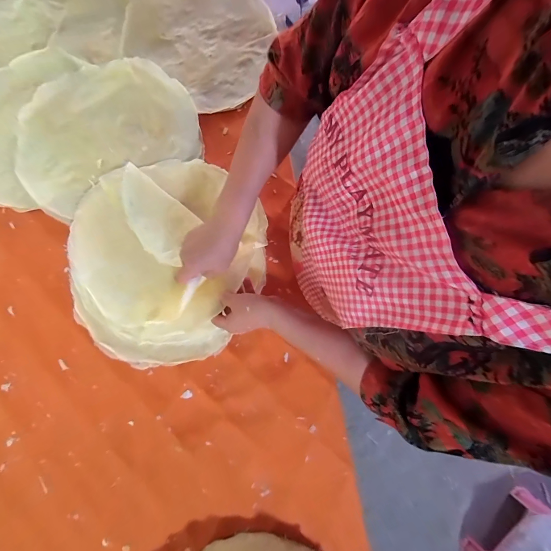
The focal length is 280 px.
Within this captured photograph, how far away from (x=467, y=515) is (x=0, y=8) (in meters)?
2.38

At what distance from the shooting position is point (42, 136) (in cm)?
61.5

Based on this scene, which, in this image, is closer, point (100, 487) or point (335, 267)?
point (335, 267)

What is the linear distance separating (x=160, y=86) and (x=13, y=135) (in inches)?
13.12

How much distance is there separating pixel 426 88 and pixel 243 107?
1.890ft

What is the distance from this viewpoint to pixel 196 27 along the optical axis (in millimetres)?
697

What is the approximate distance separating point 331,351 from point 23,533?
0.58 meters

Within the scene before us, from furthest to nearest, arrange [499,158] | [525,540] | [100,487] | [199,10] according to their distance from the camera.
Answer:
[525,540] → [199,10] → [100,487] → [499,158]

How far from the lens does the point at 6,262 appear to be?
1.868 ft

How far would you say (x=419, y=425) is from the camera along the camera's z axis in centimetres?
29.4

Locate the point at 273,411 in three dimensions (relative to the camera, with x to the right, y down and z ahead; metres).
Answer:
(-0.004, 0.243, 0.507)

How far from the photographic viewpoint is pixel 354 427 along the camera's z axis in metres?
1.24

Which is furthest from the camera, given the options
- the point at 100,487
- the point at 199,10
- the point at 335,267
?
the point at 199,10

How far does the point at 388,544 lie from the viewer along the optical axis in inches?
45.16

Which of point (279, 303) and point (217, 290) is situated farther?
point (217, 290)

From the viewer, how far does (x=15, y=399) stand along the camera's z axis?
0.51 metres

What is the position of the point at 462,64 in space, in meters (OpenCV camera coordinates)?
(0.107, -0.120, 0.162)

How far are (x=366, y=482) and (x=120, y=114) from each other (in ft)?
5.10

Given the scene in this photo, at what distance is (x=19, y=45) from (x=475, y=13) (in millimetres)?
967

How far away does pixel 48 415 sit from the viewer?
50.0 cm

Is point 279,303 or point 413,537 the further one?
point 413,537

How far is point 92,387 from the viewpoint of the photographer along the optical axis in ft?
1.69

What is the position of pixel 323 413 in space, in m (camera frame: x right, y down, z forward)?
(0.088, 0.252, 0.517)
